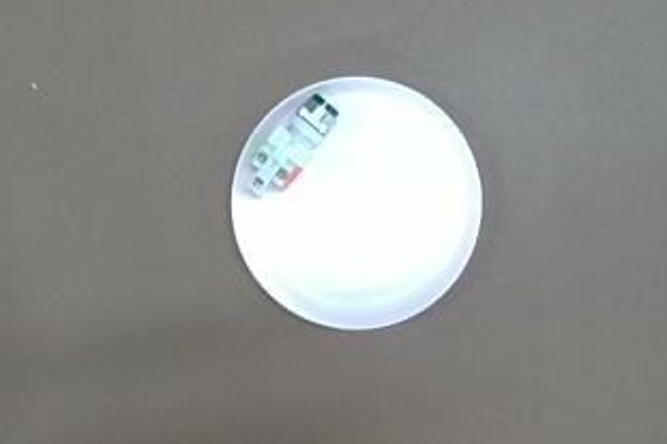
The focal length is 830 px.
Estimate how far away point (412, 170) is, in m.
0.62
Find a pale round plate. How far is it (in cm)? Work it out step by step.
Pixel: (369, 237)
Edge pixels: (357, 78), (357, 329)
Span in pixels = 329 - 78 = 251 px
Real span: about 18.4 cm
Depth = focal length * real span / span in pixels = 830 * 18.4 / 251 = 60.8 cm
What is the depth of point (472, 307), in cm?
63.4
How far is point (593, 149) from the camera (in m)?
0.61
